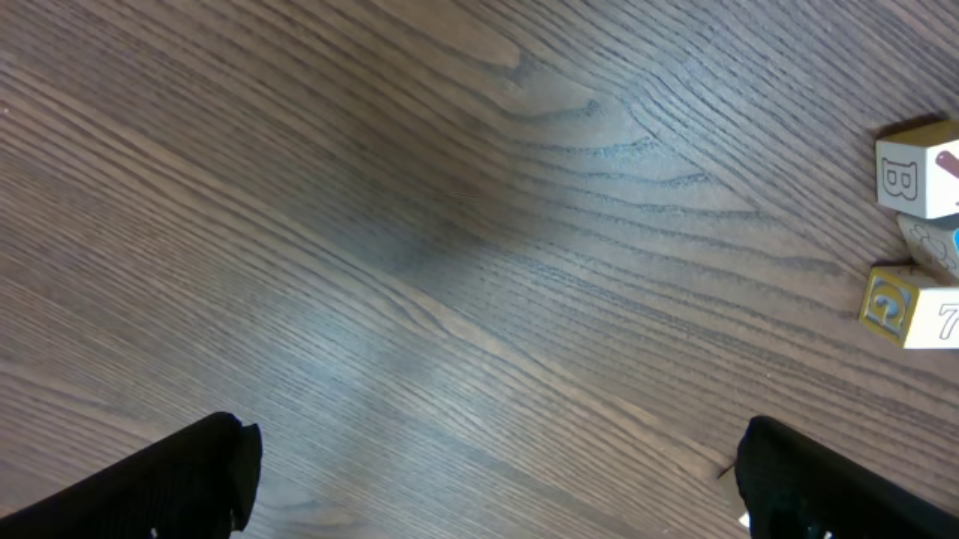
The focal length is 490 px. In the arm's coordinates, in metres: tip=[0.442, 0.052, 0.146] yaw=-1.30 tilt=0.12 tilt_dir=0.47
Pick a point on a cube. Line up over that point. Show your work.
Cube: pixel (917, 154)
Going straight down, the gripper lands at: (487, 235)
Offset right in the image: about 0.171 m
Offset up in the image: about 0.045 m
Image right, in the arm's axes = (cos(yaw), sin(yaw)) = (cos(-1.30), sin(-1.30)) = (0.267, -0.964)
Image up, in the arm's axes = (-sin(yaw), cos(yaw)) = (0.964, 0.267)
Move = offset right * image right + offset up * image up = 0.171 * (0.267, -0.964) + 0.045 * (0.964, 0.267) = (0.089, -0.153) m
Target = tip + move = (0.442, 0.052) + (0.089, -0.153) = (0.531, -0.101) m
Distance to move = sqrt(0.089^2 + (-0.153)^2) = 0.177 m
Already lined up (within 0.02 m)? 0.177 >= 0.02, so no
